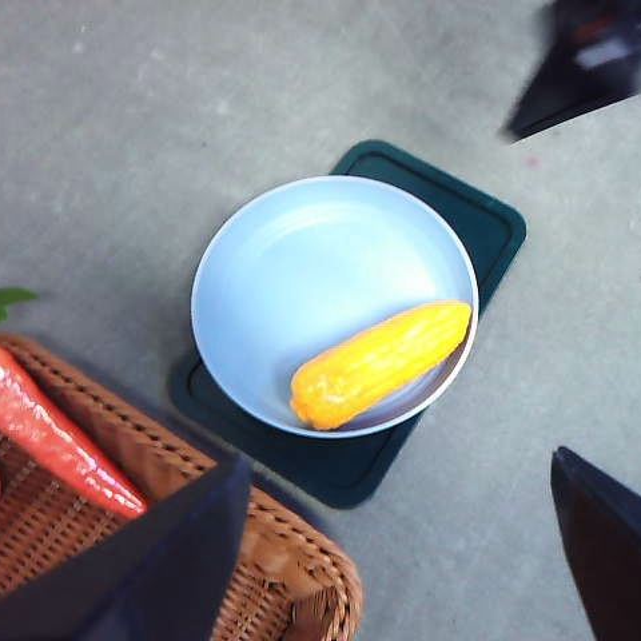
Q: Range to the corn?
Options: 28.8 centimetres | 56.8 centimetres | 40.4 centimetres | 20.5 centimetres
A: 40.4 centimetres
Q: The corn, left of the hand or right of it?
Options: right | left
A: left
Q: How far do the fingertips need to slide left or right to match up with the plate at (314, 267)?
Options: 7.0 centimetres left | 7.0 centimetres right
A: 7.0 centimetres left
Q: Is the plate still farther away than 20 centimetres along the line the tool tip is pointing?
Options: Yes | No
A: Yes
